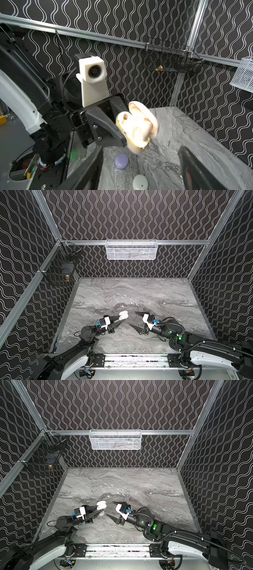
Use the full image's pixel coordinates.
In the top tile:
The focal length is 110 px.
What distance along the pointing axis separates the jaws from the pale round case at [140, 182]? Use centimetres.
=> 11.4
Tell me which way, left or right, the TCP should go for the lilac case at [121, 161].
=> left
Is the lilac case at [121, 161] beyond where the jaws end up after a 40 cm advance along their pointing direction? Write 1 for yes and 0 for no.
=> 0
